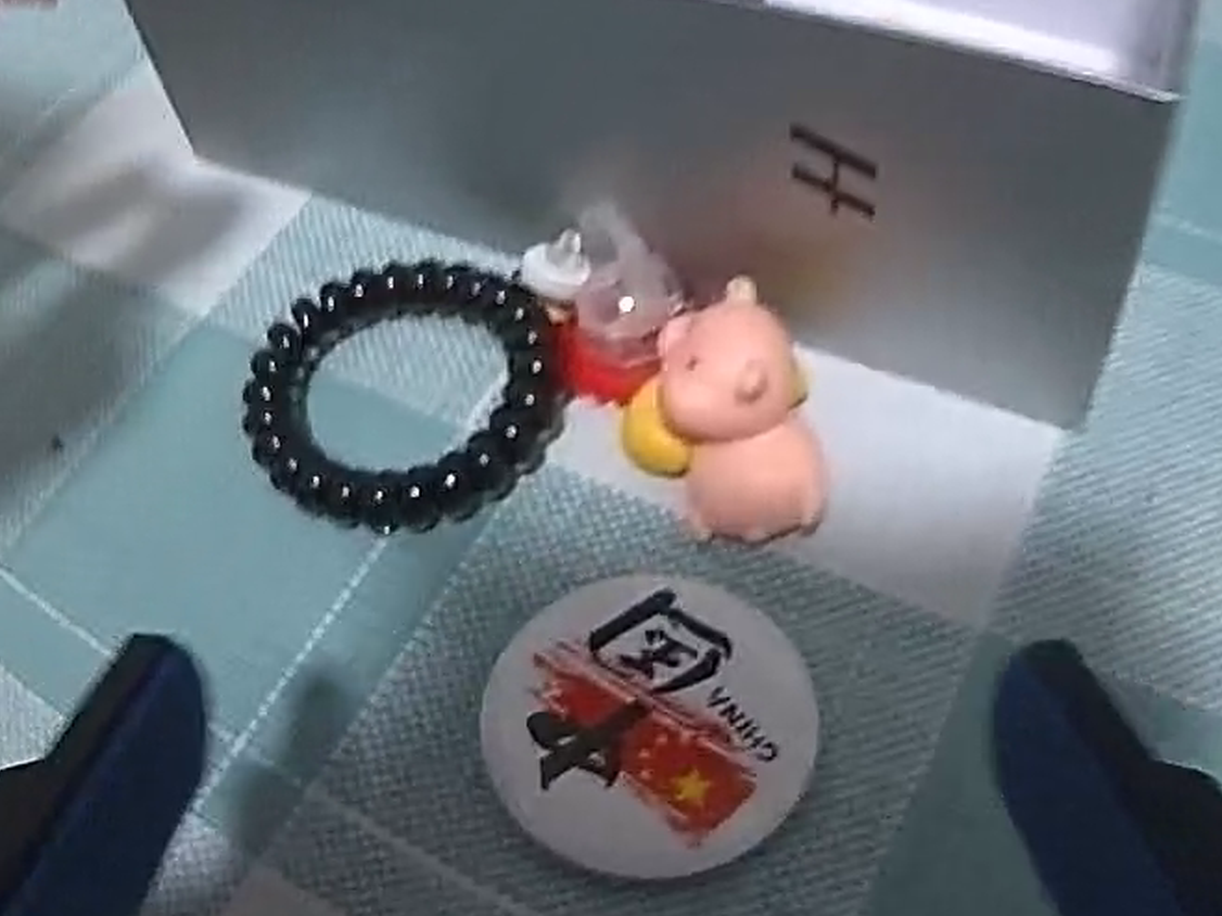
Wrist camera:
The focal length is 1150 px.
distance from camera to the grey box? 5 inches.
